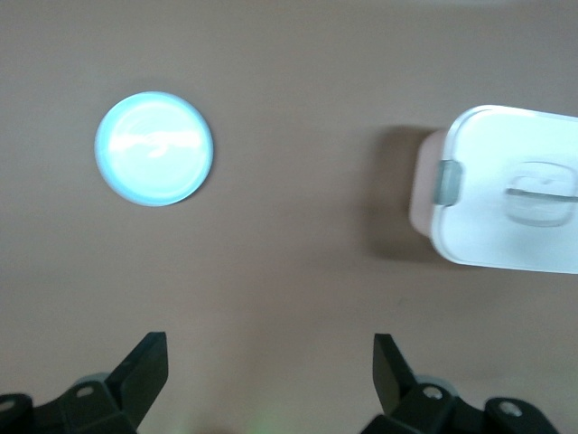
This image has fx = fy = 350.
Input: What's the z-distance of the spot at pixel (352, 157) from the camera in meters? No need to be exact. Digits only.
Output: 0.64
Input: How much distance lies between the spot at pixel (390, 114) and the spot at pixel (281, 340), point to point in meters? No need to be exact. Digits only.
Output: 0.47
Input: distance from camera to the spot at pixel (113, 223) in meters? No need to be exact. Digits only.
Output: 0.61
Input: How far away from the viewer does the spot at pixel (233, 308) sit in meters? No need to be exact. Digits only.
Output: 0.66
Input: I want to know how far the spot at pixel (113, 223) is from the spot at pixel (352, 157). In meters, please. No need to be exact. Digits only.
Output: 0.44
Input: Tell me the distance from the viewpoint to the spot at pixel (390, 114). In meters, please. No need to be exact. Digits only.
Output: 0.64
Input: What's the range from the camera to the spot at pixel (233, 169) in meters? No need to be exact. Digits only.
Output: 0.62
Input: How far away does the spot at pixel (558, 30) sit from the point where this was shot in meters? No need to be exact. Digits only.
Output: 0.65
